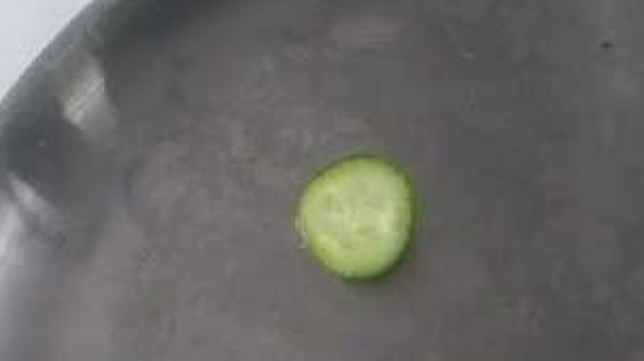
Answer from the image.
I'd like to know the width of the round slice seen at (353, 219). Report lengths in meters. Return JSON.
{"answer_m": 0.024}

